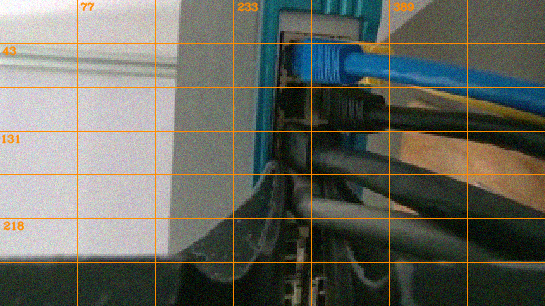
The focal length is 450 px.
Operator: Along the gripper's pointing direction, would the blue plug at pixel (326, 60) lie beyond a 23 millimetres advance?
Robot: No.
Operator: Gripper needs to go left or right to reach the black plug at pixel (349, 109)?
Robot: right
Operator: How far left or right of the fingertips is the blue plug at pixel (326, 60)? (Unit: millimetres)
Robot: right 5
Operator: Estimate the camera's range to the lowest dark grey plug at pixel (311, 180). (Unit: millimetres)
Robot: 127
